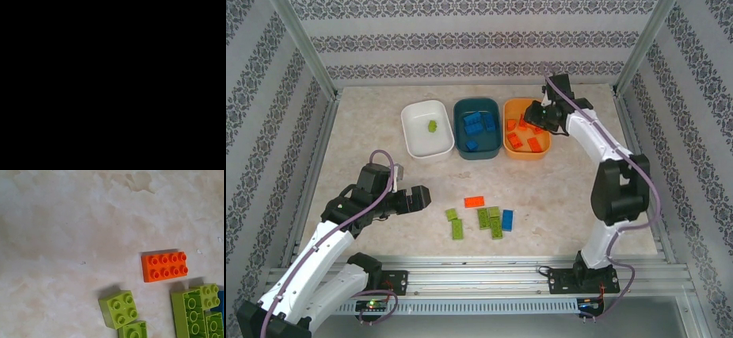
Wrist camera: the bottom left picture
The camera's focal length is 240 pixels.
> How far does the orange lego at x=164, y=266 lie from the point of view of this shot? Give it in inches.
11.2 inches
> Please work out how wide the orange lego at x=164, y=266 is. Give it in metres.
0.032 metres
